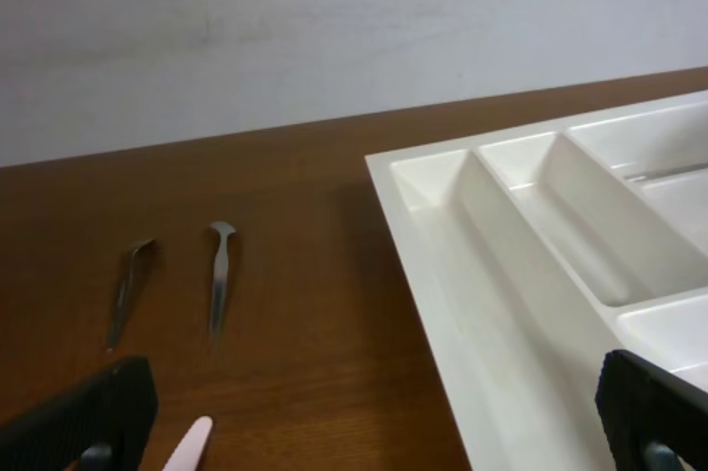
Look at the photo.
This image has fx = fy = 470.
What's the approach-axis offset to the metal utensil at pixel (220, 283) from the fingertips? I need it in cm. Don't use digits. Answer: Twenty-three centimetres.
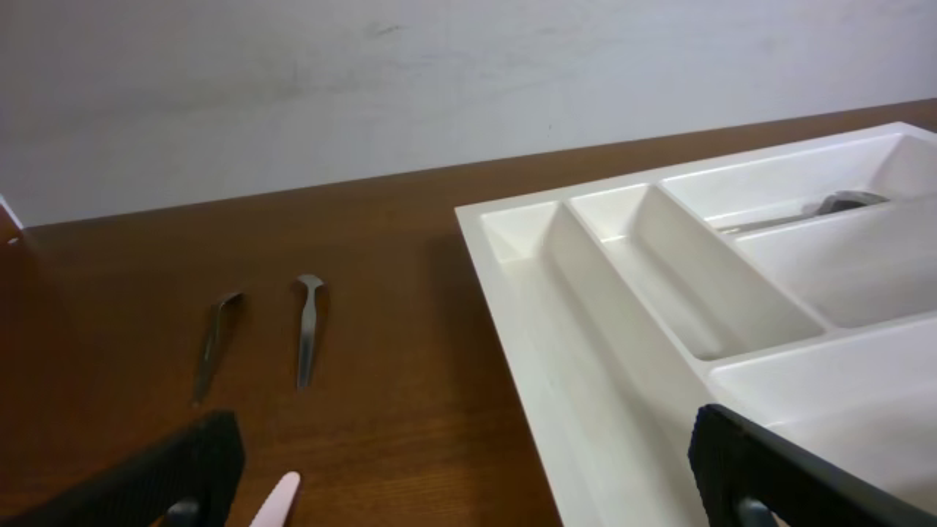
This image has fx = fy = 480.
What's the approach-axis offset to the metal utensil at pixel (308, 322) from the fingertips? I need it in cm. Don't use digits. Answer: Twenty-five centimetres.
